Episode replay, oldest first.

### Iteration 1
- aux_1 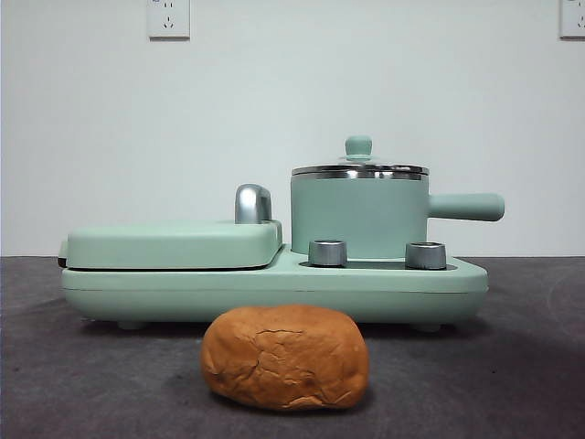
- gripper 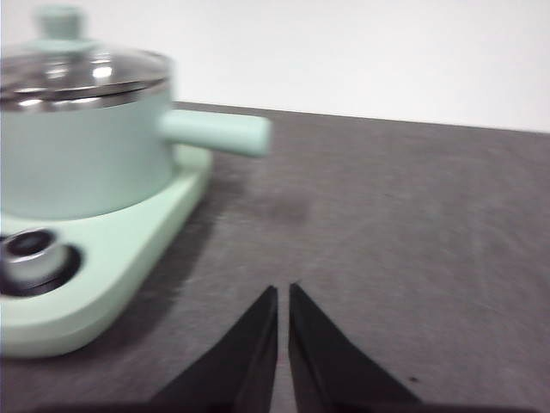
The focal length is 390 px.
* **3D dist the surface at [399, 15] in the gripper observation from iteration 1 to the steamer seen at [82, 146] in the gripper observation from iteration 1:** 21 inches
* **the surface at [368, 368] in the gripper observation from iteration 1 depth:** 3 inches

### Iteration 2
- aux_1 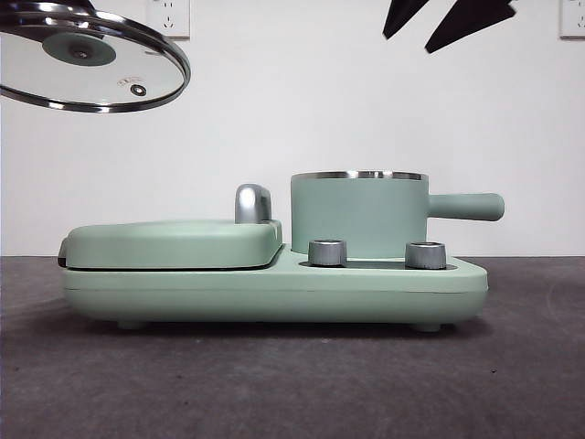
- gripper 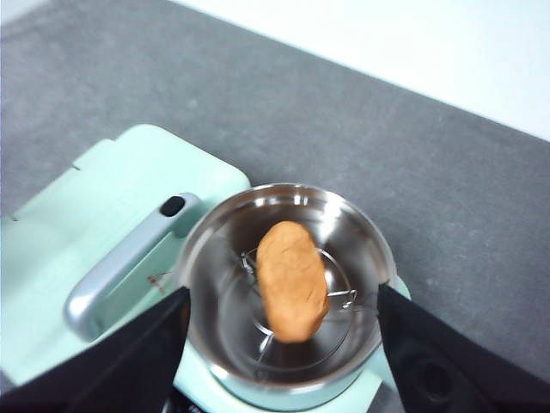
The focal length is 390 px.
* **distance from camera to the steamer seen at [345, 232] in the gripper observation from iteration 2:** 12 inches
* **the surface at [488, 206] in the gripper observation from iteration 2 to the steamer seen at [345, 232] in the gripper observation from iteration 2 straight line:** 10 inches
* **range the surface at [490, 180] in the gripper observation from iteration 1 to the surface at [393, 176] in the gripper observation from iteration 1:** 5 inches
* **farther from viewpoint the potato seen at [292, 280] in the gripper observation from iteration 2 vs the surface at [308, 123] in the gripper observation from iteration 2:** the surface at [308, 123] in the gripper observation from iteration 2
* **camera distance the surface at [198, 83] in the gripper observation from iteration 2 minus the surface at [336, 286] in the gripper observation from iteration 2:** 12 inches
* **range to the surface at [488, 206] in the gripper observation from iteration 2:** 18 inches
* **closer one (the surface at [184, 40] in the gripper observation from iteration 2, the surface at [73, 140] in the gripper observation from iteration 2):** the surface at [73, 140] in the gripper observation from iteration 2
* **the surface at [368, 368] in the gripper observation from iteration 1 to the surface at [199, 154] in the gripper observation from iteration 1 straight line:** 13 inches
